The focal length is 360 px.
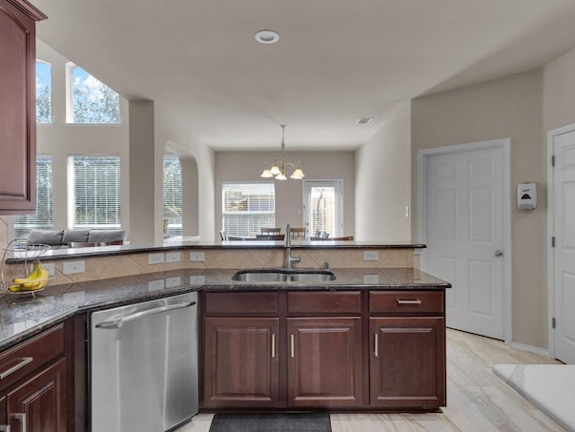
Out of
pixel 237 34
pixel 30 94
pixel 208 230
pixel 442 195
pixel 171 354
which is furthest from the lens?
pixel 208 230

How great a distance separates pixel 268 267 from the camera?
269 centimetres

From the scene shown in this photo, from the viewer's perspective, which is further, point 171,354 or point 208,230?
point 208,230

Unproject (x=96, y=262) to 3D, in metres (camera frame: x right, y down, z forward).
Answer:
(-1.22, 0.30, 2.27)

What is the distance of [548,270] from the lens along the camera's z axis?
3172mm

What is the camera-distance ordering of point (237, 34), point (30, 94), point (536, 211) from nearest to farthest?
point (30, 94) < point (237, 34) < point (536, 211)

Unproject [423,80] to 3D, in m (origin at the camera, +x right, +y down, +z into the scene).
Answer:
(1.33, -1.33, 3.49)

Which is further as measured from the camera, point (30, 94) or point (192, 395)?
point (192, 395)

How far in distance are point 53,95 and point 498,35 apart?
7.41 meters

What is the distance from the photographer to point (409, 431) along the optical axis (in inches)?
81.2

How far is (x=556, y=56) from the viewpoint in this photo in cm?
303

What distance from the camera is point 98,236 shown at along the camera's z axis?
5623mm

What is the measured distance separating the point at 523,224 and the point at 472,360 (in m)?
1.34

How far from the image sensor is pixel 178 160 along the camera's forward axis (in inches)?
264

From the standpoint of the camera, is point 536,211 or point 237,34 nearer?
point 237,34

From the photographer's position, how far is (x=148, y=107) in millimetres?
4198

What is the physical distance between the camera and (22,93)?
5.29ft

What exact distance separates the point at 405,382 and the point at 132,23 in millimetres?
2950

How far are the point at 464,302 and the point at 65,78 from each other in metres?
7.71

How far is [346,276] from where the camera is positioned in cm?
241

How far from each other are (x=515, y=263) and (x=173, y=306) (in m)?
3.14

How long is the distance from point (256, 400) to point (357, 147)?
596 cm

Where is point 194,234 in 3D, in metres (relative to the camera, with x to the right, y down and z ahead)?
(-1.63, 0.32, 6.20)
